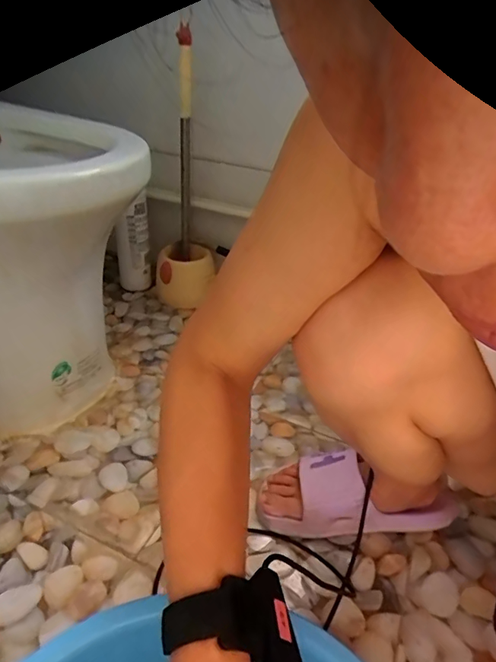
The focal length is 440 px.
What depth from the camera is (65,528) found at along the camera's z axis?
556 mm

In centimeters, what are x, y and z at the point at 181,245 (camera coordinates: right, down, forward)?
(-15.1, -19.4, 100.8)

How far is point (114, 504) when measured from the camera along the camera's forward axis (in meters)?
0.58

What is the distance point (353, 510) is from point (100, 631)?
0.32 m

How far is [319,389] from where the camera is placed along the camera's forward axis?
29.0 cm

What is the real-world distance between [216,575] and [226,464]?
6.8 cm

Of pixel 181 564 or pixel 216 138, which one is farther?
pixel 216 138

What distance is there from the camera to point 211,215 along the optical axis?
990mm

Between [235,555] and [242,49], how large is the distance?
2.860 ft

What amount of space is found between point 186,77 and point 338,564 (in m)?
0.80

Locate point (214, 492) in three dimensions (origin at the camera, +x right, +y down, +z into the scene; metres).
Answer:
(-0.021, 0.104, 0.286)

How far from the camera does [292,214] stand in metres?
0.25

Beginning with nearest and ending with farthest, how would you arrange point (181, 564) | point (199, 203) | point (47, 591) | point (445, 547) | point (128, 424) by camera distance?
point (181, 564) → point (47, 591) → point (445, 547) → point (128, 424) → point (199, 203)

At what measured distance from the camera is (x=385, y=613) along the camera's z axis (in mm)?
495

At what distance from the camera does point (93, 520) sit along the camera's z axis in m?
0.56

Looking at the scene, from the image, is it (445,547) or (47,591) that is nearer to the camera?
(47,591)

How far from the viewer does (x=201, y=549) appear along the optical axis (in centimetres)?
25.9

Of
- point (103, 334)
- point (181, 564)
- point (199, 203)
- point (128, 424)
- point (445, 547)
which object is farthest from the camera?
point (199, 203)

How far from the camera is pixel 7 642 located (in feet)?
1.47

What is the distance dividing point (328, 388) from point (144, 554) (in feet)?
1.29

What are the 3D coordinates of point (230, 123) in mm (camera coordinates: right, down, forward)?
(-36, -420, 899)

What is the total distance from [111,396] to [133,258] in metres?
0.41

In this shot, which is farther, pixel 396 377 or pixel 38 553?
pixel 38 553
